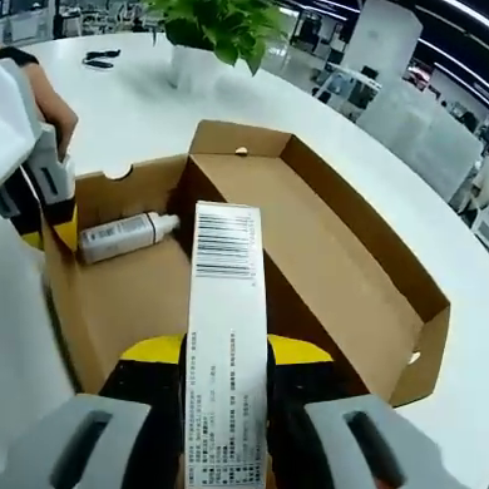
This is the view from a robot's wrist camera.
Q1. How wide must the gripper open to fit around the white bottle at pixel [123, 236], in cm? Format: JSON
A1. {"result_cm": 3.4}

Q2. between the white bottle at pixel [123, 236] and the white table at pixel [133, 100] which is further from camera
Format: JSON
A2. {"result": "white table"}

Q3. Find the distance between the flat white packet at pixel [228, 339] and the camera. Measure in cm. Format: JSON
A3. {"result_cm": 8.4}

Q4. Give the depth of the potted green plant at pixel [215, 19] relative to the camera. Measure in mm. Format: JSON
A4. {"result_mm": 485}

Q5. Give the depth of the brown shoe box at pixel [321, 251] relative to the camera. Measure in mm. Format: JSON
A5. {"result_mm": 231}

